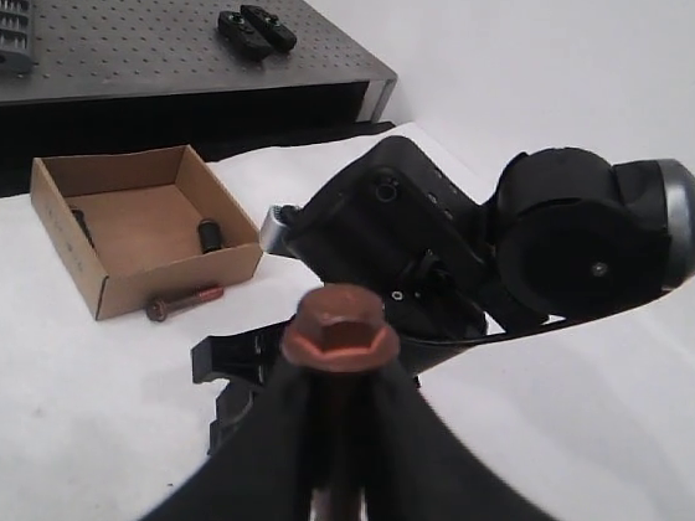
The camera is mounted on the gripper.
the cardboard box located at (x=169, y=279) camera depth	19.6in
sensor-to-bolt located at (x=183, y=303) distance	20.3in
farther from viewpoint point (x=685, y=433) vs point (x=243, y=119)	Point (x=243, y=119)
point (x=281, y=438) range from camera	3.4in
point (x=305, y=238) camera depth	11.3in
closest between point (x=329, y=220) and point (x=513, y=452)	Point (x=329, y=220)
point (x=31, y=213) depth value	21.1in
